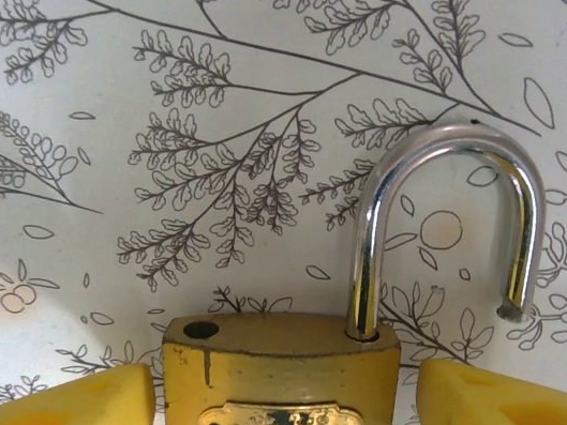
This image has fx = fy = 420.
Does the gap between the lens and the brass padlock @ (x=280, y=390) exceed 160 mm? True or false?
False
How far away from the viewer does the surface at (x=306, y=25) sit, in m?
Around 0.080 m.
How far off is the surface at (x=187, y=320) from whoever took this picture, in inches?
It's 3.6 in away.
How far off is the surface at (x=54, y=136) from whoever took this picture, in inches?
That's 3.3 in.
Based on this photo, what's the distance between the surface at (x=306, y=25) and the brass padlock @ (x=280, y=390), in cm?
My estimate is 7.0 cm.
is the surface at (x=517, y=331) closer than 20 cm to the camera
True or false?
True
